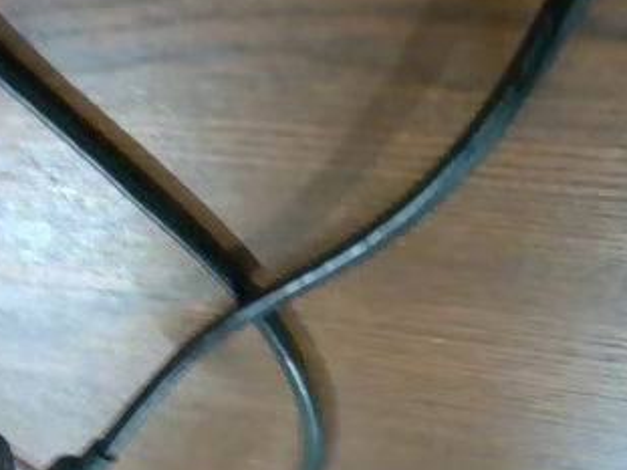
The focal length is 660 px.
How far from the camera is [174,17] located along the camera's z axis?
123 mm

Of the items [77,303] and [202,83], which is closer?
[202,83]

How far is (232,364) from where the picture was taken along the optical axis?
0.585 ft

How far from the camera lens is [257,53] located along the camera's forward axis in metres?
0.123

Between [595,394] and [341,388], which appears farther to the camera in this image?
[341,388]

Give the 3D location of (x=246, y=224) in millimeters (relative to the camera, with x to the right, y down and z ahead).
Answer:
(-15, -2, 148)

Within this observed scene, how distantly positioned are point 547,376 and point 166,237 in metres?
0.096

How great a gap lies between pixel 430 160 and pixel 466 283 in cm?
3.1

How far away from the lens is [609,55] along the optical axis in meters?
0.106

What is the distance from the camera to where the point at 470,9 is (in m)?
0.108

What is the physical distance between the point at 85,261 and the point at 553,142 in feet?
0.380

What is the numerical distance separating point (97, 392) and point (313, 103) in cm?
12.5

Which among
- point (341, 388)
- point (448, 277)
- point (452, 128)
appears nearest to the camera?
point (452, 128)

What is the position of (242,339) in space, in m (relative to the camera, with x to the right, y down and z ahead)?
(-0.018, 0.027, 0.172)

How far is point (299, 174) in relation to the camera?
0.136 m

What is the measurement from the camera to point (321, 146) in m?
0.131

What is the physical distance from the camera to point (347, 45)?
11.7cm

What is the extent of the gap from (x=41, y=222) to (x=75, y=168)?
0.023 m

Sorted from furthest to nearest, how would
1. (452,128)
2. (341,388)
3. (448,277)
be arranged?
(341,388) → (448,277) → (452,128)

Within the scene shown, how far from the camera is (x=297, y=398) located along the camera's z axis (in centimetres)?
17.7

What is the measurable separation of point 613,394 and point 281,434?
3.66 inches

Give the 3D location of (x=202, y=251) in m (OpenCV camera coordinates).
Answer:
(-0.025, 0.004, 0.152)

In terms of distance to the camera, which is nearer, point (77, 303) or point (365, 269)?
point (365, 269)
